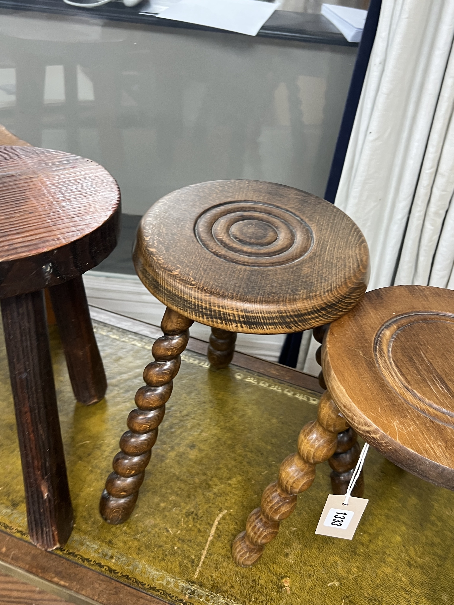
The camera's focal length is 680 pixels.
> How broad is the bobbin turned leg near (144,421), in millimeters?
36 millimeters.
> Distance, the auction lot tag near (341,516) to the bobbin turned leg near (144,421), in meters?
0.249 meters.
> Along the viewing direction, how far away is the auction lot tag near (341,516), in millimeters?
770 millimeters.
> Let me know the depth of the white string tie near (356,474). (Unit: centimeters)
75.0 centimeters.
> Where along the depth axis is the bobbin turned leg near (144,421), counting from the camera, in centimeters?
79.5 centimeters.
